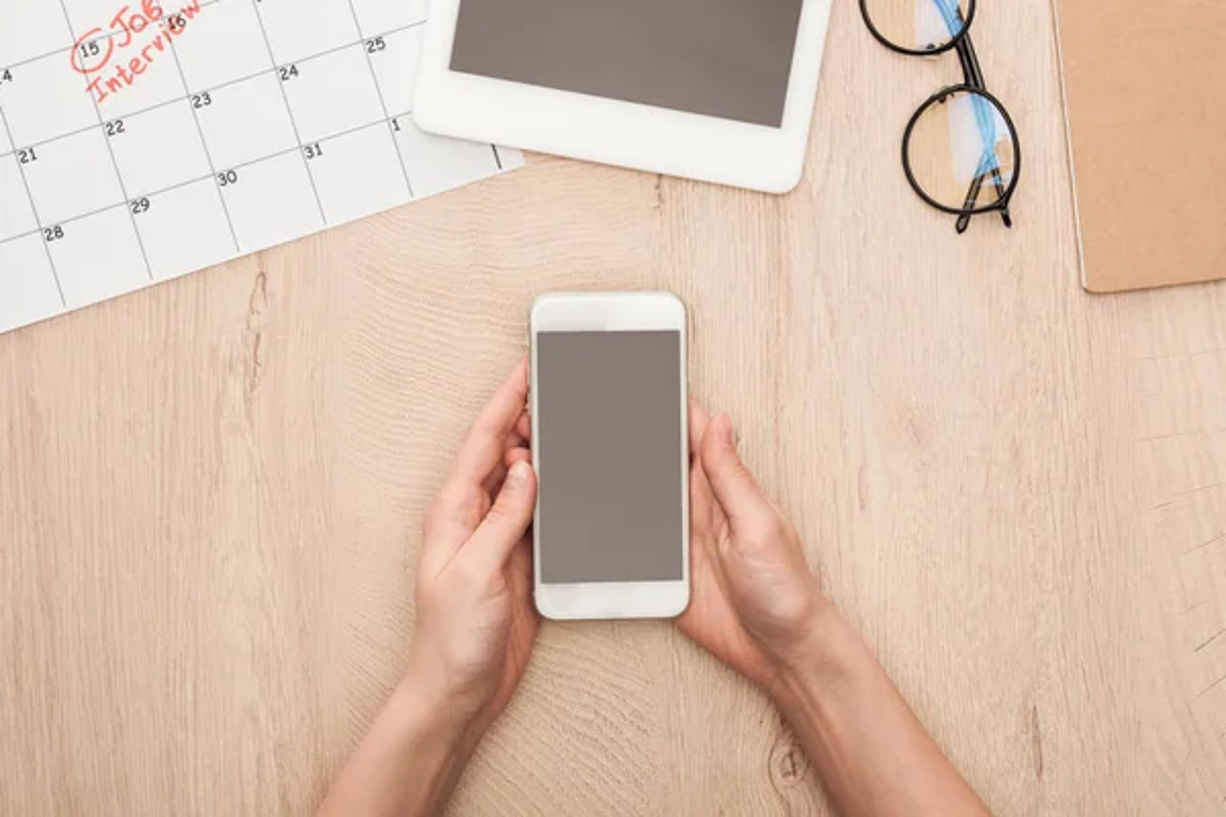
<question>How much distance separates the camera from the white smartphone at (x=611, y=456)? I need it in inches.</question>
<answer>I'd say 24.9 inches.</answer>
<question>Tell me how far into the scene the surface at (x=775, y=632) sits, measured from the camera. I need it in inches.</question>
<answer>Depth: 24.9 inches.</answer>
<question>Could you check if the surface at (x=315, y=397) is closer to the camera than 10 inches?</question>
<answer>no</answer>
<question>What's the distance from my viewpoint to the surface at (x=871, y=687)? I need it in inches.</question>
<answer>The depth is 25.1 inches.</answer>
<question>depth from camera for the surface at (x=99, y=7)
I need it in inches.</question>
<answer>I'd say 24.9 inches.</answer>
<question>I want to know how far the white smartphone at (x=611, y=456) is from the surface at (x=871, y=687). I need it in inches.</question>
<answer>I get 5.9 inches.</answer>
